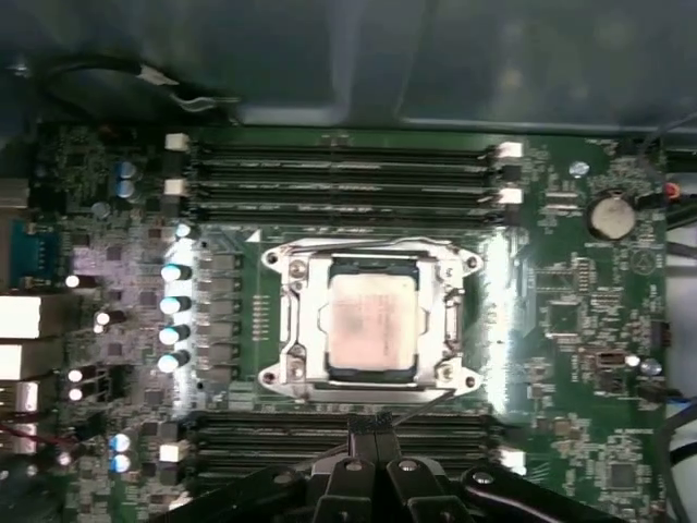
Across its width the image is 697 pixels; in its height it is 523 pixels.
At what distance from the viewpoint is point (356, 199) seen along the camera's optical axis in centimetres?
20.3

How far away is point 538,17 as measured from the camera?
0.396ft

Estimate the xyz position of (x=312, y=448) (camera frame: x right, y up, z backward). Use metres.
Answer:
(-0.016, -0.084, -0.198)

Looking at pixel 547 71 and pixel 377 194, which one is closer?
pixel 547 71

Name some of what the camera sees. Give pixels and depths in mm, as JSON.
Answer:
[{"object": "silver cpu cover", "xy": [292, 328], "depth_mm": 198}]

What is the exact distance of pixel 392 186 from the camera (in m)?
0.205

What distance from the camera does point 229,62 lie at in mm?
154

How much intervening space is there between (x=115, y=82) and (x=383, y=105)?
0.349 feet

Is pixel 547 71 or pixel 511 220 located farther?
pixel 511 220

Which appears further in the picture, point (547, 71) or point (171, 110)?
point (171, 110)

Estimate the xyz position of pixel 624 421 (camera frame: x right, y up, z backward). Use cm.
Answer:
(13.3, -7.4, -20.5)

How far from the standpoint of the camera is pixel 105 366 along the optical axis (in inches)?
7.63

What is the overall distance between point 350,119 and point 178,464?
0.561 ft

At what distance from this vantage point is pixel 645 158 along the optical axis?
196mm

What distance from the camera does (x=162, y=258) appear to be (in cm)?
20.2

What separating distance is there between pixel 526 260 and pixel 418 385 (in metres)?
0.078

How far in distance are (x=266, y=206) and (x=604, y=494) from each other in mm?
211

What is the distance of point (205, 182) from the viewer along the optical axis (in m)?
0.201
